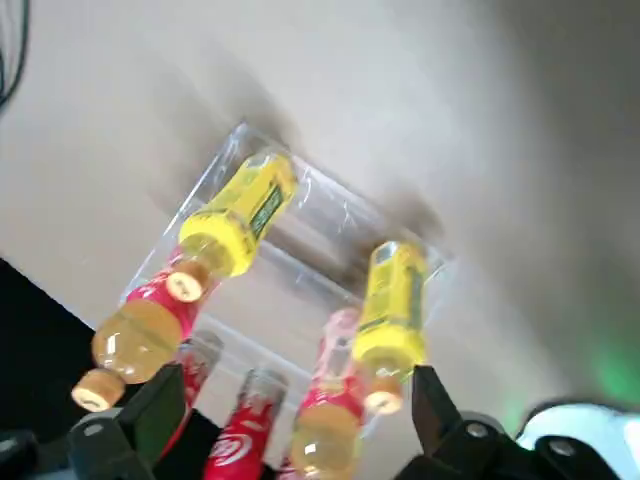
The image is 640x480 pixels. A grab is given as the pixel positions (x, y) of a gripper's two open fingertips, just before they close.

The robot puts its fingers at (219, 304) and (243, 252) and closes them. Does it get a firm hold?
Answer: No

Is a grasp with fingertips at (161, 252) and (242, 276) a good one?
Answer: Yes

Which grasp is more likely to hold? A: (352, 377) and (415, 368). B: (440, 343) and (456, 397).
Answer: A

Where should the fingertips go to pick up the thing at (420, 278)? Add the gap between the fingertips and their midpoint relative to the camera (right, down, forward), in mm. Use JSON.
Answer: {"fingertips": [[349, 366], [417, 369]], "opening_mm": 62, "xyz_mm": [55, 111, 350]}

